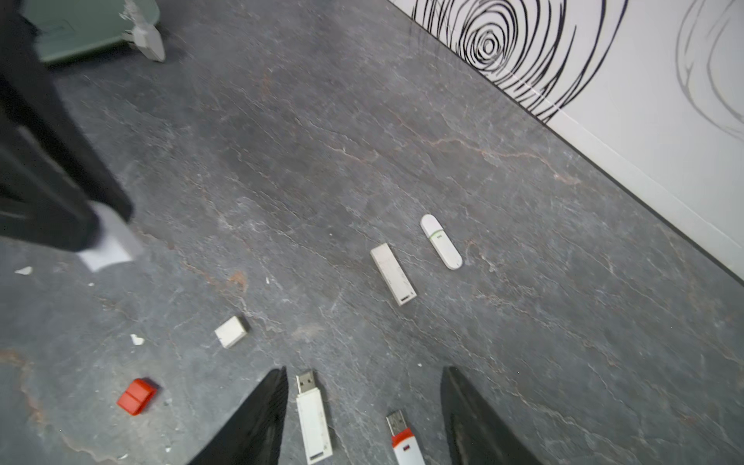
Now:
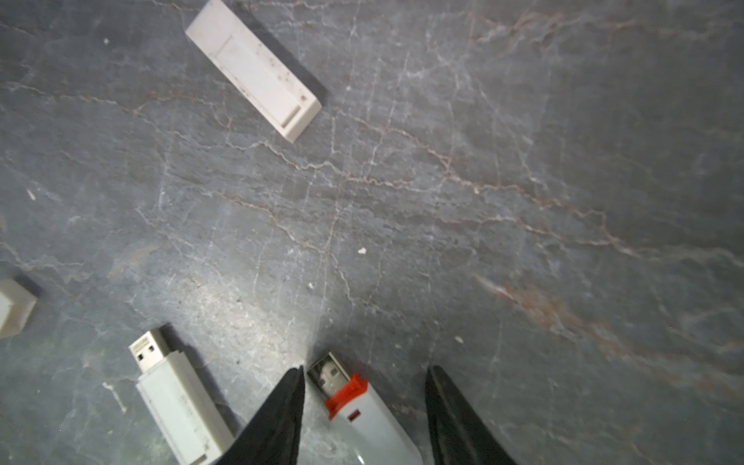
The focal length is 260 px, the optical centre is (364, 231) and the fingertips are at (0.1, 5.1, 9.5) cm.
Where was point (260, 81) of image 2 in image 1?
[395, 279]
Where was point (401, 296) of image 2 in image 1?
[433, 393]
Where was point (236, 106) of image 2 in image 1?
[379, 282]
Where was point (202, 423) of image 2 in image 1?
[326, 432]
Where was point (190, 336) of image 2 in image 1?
[325, 381]
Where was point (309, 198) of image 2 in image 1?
[401, 332]
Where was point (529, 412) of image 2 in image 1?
out of view
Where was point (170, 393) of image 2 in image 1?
[314, 408]
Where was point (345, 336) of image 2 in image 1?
[404, 406]
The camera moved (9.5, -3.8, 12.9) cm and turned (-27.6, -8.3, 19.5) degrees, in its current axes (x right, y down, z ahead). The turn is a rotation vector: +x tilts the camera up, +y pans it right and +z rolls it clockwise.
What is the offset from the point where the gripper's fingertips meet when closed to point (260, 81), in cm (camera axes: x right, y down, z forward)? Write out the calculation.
Match in image 1: (395, 279)
Lens distortion: small
With the camera's turn undone = (395, 279) rotated by (27.6, 8.3, -19.5) degrees = (429, 131)
Shift in x = 429 - 260 = 169 px
Pixels from centre = 429 - 364 = 65 px
Depth = (focal length × move right - pixels from centre × move ahead) / shift = (260 × 9.5 - 65 × 12.9) / 169 = (2470 - 838.5) / 169 = 1631.5 / 169 = 9.7 cm
Right of the camera ≈ -3.9 cm
Down from the camera ≈ -5.2 cm
Offset = (right, down, depth) - fingertips = (-3.9, -5.2, 9.7) - (0.1, 5.1, 9.5) = (-4.0, -10.3, 0.2) cm
Would closing now pinch that exact spot? no
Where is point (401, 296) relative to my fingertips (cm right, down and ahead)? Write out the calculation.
Match in image 1: (433, 393)
Lens distortion: small
With the camera's turn undone = (433, 393) rotated by (27.6, 8.3, -19.5) degrees = (489, 223)
Shift in x = 489 - 401 = 88 px
Pixels from centre = 489 - 364 = 125 px
Depth = (focal length × move right - pixels from centre × move ahead) / shift = (260 × 9.5 - 125 × 12.9) / 88 = (2470 - 1612.5) / 88 = 857.5 / 88 = 9.7 cm
Right of the camera = (x - centre x) × depth / focal length = (401 - 364) × 9.7 / 260 = 1.4 cm
Down from the camera = (y - centre y) × depth / focal length = (296 - 231) × 9.7 / 260 = 2.4 cm
Offset = (right, down, depth) - fingertips = (1.4, 2.4, 9.7) - (0.1, 5.1, 9.5) = (1.3, -2.7, 0.2) cm
Would closing now pinch that exact spot? no
